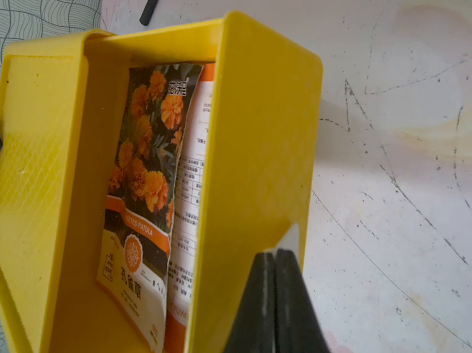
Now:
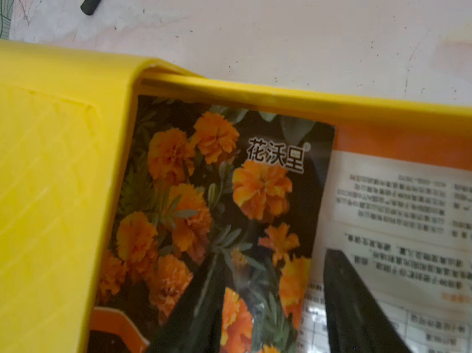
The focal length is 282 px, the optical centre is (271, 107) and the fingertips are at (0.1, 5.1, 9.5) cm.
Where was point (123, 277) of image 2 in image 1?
[121, 178]
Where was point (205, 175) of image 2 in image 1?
[151, 108]
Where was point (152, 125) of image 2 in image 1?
[134, 85]
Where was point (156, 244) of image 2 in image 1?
[132, 153]
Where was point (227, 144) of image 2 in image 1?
[161, 88]
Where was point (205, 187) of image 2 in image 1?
[150, 114]
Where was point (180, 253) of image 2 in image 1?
[140, 155]
